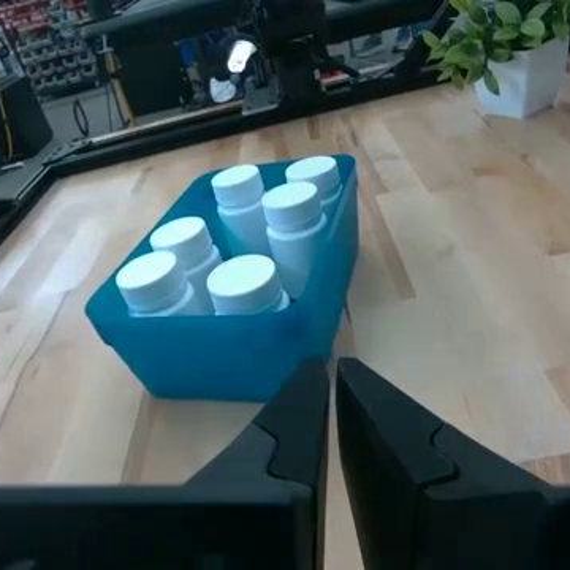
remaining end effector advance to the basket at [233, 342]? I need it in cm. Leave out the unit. 13.4
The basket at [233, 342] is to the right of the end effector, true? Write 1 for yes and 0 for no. 0
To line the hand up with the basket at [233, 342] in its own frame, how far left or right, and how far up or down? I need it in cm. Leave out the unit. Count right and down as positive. -3.6, 5.6
